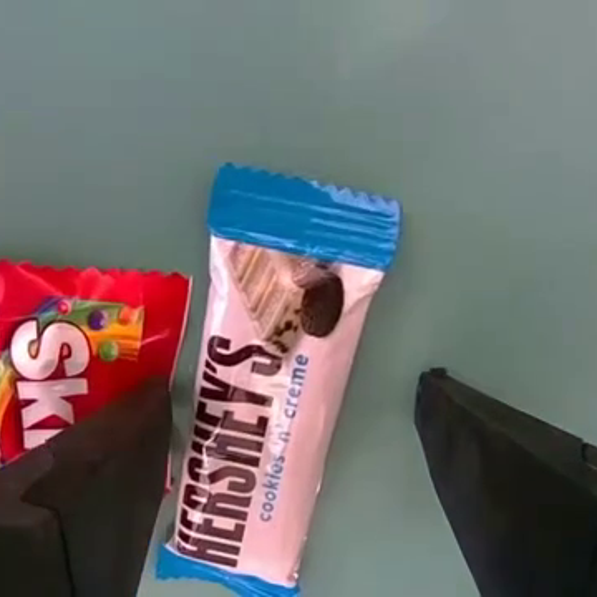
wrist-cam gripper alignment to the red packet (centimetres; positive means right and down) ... (-5.8, -1.1)
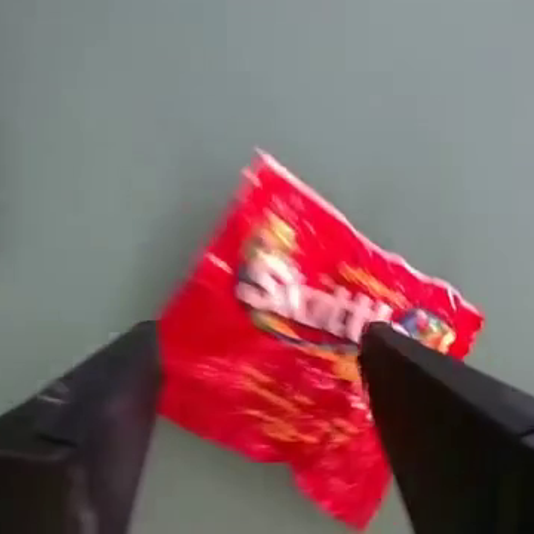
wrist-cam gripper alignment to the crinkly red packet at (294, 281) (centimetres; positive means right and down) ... (+0.7, -0.9)
